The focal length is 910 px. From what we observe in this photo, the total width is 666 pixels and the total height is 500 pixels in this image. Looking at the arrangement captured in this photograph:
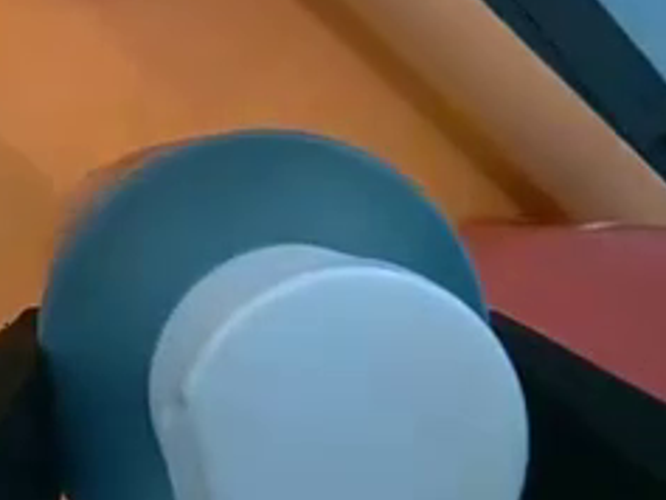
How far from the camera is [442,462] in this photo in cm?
7.1

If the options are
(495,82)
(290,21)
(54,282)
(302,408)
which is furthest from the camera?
(290,21)

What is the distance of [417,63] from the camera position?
0.916 ft

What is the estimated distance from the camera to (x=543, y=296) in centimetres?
22.6

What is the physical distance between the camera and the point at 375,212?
0.092 meters

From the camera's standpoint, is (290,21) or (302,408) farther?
(290,21)

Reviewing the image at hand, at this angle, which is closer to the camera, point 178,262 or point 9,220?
point 178,262

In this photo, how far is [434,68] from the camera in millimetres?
275

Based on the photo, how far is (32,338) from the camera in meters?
0.092

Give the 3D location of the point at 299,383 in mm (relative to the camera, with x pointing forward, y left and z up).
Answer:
(68, 3, -10)

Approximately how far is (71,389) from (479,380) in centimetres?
3.9

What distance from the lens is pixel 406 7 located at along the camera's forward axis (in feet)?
0.852

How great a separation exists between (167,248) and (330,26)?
0.697 feet

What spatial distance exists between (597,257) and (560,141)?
0.061 metres

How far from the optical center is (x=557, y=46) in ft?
2.203

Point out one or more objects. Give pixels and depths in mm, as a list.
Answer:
- grey bottle (257, 372): 67 mm

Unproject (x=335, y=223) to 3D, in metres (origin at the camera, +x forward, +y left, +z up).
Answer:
(0.089, 0.000, 0.003)

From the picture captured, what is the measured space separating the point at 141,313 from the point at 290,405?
2.3 centimetres
